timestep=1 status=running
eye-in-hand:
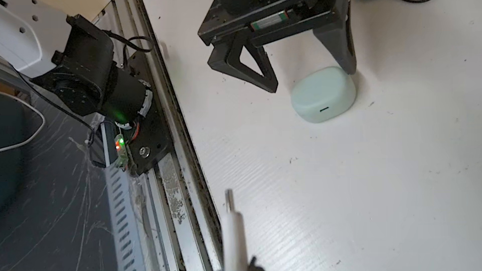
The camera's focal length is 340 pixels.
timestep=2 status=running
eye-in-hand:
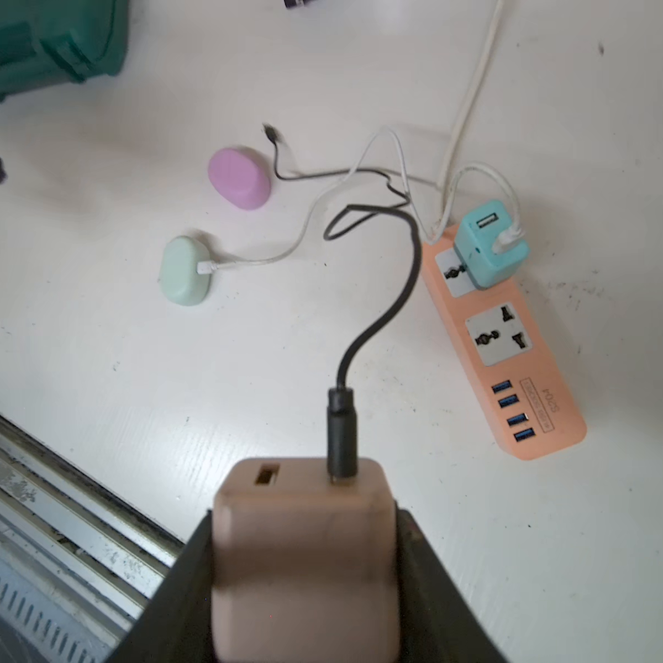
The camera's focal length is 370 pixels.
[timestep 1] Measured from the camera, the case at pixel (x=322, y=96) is 310 millimetres away.
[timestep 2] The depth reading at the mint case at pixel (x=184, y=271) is 340 millimetres.
